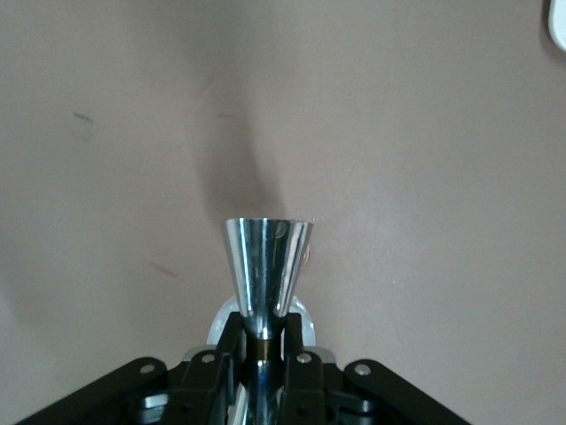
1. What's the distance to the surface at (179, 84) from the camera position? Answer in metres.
Approx. 0.319 m
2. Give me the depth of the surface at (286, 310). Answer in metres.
Approx. 0.147 m
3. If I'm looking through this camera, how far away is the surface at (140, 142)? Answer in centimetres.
Approx. 34.1 cm
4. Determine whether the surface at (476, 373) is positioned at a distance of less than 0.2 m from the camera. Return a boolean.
False
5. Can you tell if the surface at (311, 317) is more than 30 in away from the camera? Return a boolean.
False
